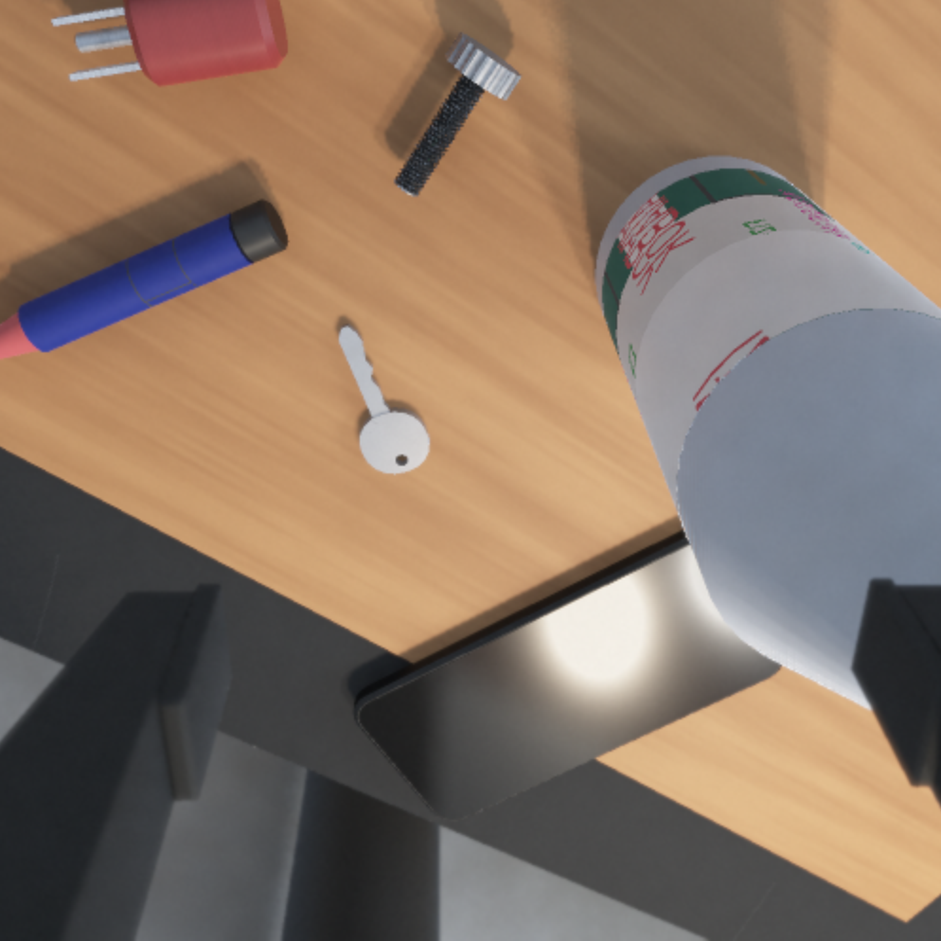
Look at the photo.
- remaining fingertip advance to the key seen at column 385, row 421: 20.6 cm
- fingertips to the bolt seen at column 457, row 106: 19.8 cm
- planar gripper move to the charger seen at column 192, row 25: left 6.9 cm; up 3.7 cm
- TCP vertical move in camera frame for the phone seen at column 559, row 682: down
